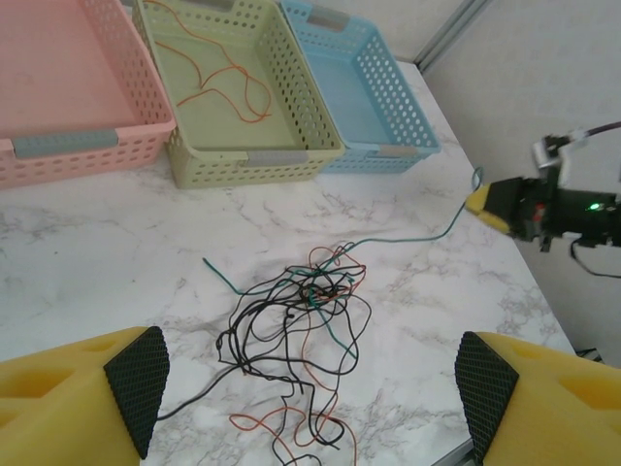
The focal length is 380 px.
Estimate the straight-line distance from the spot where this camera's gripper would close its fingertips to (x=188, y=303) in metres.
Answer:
0.326

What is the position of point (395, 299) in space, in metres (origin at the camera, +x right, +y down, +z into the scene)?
(0.121, 0.094, 0.528)

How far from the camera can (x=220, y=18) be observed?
560 mm

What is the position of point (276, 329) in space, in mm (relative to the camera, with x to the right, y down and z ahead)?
(-37, 109, 425)

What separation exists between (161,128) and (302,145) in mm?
228

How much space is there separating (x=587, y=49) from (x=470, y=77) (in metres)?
0.229

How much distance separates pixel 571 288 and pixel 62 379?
86.8cm

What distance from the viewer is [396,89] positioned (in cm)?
67.5

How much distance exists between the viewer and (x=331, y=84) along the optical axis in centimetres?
68.1

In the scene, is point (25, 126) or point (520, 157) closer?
point (25, 126)

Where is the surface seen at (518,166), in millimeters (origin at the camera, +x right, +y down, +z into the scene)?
(440, -138, 787)

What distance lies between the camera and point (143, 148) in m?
0.400

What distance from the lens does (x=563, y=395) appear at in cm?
6.3

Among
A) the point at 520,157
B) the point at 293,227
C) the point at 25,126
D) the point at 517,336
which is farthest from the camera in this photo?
the point at 520,157

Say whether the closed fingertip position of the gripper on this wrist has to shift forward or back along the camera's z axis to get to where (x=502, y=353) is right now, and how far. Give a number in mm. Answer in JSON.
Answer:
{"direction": "back", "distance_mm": 18}

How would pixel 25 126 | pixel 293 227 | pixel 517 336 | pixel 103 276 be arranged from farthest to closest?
1. pixel 517 336
2. pixel 293 227
3. pixel 25 126
4. pixel 103 276

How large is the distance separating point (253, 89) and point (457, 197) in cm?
42.0

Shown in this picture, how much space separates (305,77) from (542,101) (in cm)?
50.5

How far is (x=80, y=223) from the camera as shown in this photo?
0.377 meters

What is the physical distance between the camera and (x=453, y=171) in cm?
75.2

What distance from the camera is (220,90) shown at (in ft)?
1.786

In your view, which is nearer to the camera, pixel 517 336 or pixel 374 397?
pixel 374 397

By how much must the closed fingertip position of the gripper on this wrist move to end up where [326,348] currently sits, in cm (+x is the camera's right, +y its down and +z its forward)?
(2.0, 10.6, 34.8)

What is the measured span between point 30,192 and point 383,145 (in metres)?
0.424

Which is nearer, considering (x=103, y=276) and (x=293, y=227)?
(x=103, y=276)

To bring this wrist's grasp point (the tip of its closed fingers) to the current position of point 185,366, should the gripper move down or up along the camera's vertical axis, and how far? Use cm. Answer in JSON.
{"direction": "down", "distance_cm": 10.0}

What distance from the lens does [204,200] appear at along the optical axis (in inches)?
17.97
